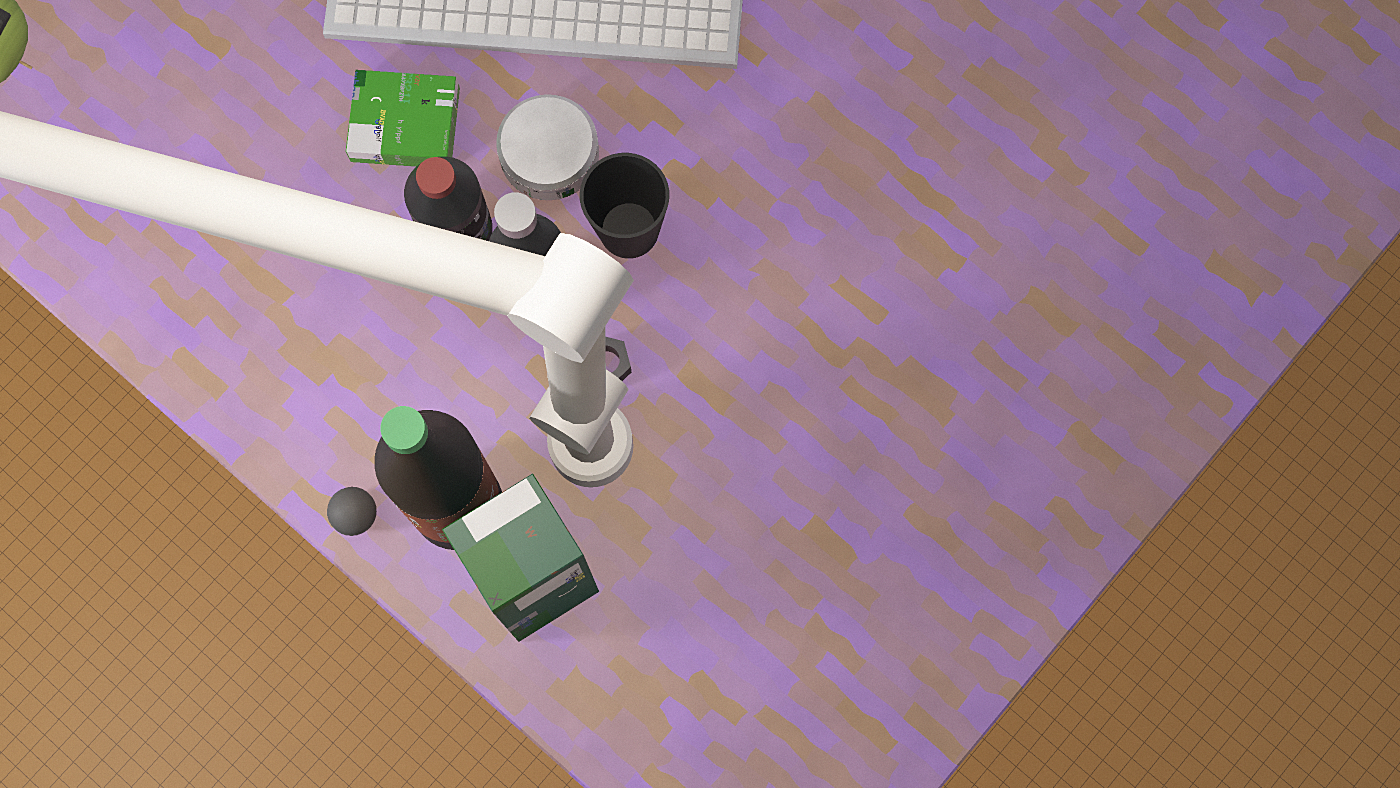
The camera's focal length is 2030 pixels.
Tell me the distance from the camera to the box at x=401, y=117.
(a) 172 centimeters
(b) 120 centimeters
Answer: a
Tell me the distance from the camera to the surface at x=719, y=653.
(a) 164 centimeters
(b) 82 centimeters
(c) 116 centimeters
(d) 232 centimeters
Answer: a
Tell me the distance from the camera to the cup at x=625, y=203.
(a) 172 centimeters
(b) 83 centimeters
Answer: a
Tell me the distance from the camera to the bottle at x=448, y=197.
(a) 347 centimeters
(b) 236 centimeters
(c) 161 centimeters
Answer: c
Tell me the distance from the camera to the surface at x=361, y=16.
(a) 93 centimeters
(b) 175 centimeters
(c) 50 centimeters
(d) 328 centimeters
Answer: b
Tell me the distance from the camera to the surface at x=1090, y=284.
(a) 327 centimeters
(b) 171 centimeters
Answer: b
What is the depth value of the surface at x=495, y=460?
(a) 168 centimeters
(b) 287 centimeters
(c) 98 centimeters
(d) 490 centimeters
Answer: a
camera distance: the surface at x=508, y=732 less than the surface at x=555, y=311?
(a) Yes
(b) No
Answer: b
